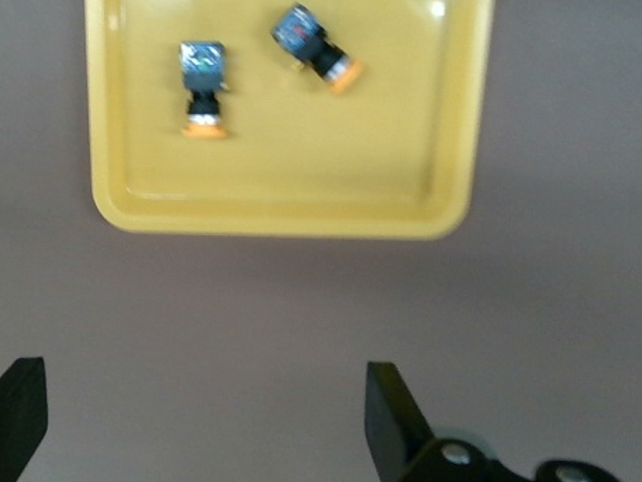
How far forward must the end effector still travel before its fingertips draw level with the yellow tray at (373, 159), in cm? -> 34.2cm
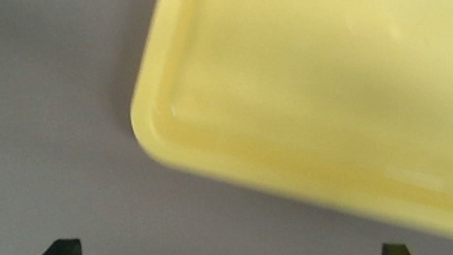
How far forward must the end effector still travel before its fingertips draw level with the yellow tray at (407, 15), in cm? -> 20.9cm
